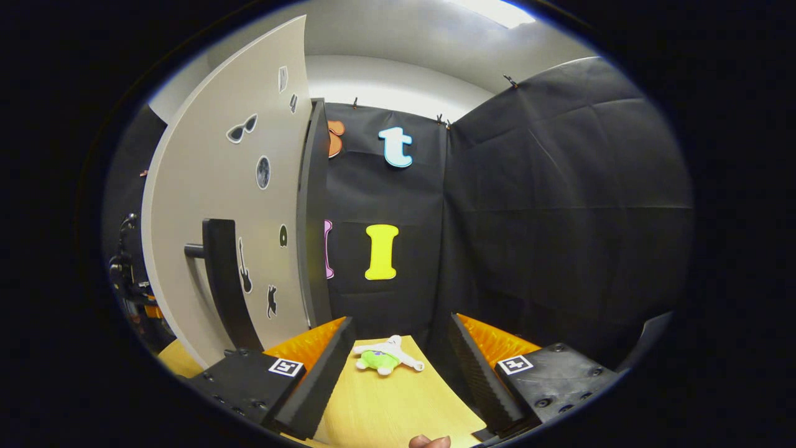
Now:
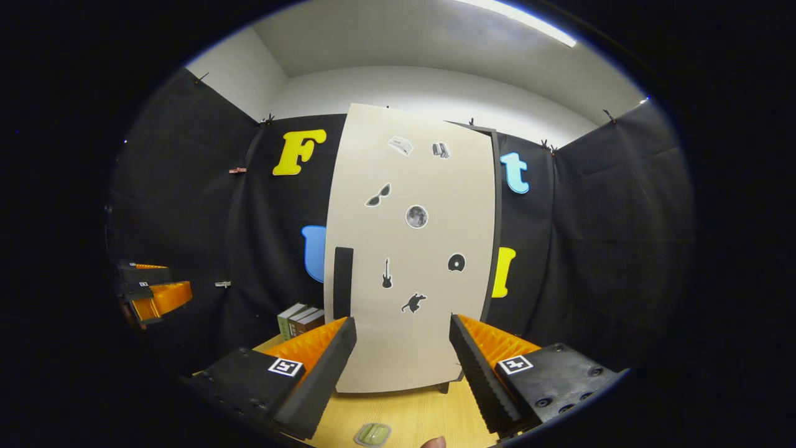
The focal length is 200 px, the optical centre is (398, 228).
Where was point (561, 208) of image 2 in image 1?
[452, 181]
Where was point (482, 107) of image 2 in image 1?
[368, 87]
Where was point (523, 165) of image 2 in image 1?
[408, 139]
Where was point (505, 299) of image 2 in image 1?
[394, 282]
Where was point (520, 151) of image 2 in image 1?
[406, 126]
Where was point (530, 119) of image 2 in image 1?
[427, 95]
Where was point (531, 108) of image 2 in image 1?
[432, 85]
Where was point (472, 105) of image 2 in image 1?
[361, 85]
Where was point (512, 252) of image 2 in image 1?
[394, 229]
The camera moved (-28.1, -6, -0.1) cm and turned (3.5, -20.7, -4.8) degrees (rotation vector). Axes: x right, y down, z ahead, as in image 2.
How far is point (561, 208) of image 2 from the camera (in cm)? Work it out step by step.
Same point in image 1: (452, 181)
Lens distortion: too large to triangulate
Estimated depth ≈ 87.2 cm
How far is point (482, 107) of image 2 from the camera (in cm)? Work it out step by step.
Same point in image 1: (368, 87)
Lens distortion: too large to triangulate
Estimated depth ≈ 102.4 cm
